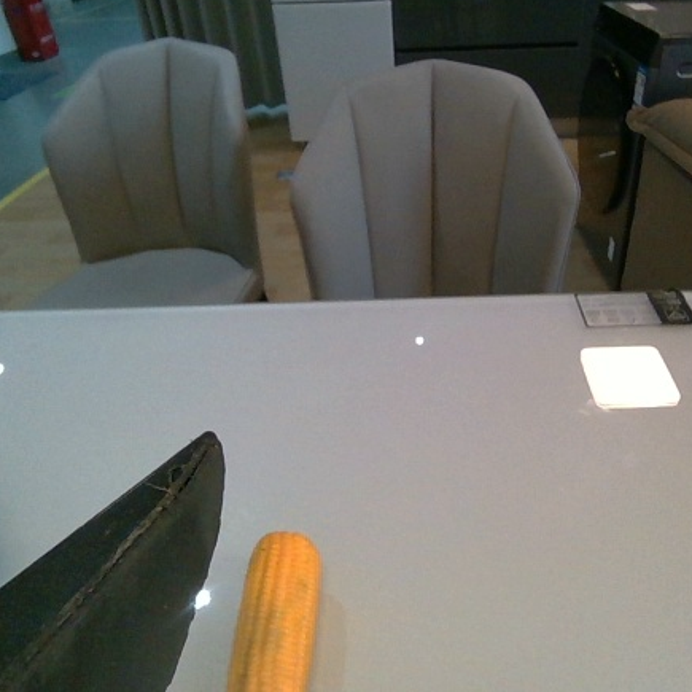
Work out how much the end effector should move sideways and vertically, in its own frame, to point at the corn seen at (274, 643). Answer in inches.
The gripper should go 4.0 inches left and 11.1 inches down.
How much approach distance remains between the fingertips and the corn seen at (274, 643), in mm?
Around 148 millimetres forward.
